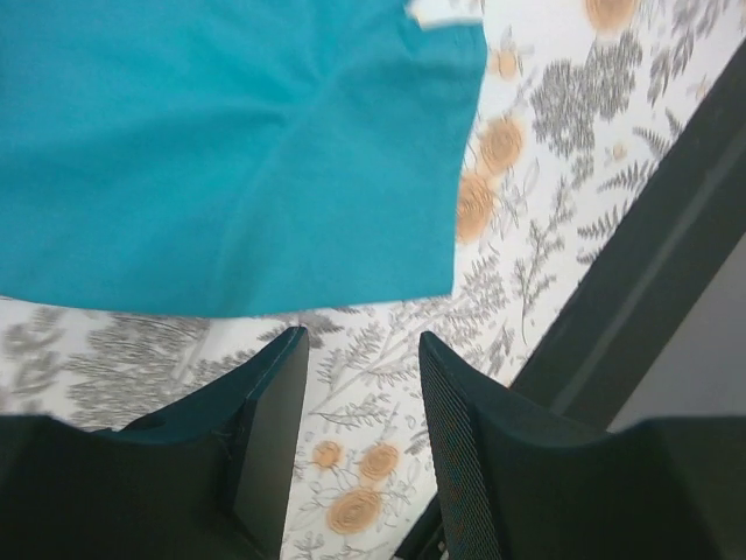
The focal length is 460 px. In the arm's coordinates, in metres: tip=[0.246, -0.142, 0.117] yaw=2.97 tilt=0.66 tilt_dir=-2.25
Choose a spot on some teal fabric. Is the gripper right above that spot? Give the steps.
Teal fabric: at (213, 158)
Going straight down, the gripper lands at: (295, 263)
Offset right in the image ≈ -0.036 m
Offset up in the image ≈ 0.054 m
Image right, in the arm's axes = (cos(yaw), sin(yaw)) = (cos(2.97), sin(2.97)) = (-0.985, 0.171)
Image up, in the arm's axes = (-sin(yaw), cos(yaw)) = (-0.171, -0.985)
Move = offset right × image right + offset up × image up = -0.036 × (-0.985, 0.171) + 0.054 × (-0.171, -0.985) = (0.026, -0.059) m
New position = tip + move = (0.246, -0.142) + (0.026, -0.059) = (0.272, -0.201) m
Length of the move = √(0.026² + (-0.059)²) = 0.064 m
Lined up (within 0.02 m)? 0.064 ≥ 0.02, so no
